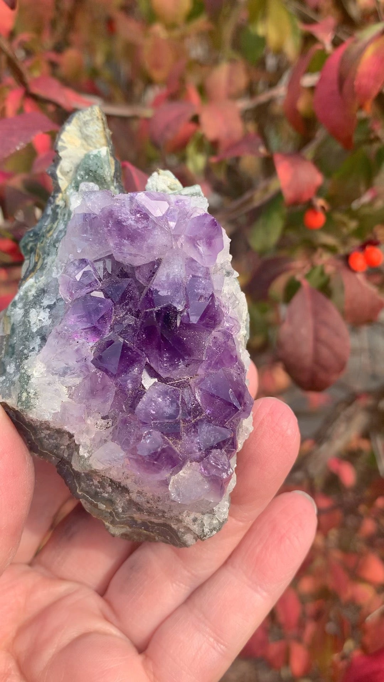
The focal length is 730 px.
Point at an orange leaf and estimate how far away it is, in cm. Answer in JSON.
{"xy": [297, 177], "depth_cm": 26.9}
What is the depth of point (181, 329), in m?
0.221
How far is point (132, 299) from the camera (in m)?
0.227
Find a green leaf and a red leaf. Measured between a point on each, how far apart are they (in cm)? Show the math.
Green leaf: at (268, 226), depth ≈ 32.0 cm
Red leaf: at (334, 101), depth ≈ 25.7 cm
Gap in the image plane ≈ 3.7 cm
Depth gap = 32.0 - 25.7 = 6.3 cm
Distance = √(gap in the image plane² + depth gap²) = √(3.7² + 6.3²) = 7.3 cm
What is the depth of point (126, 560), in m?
0.281
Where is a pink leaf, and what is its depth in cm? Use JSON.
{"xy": [313, 340], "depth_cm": 28.2}
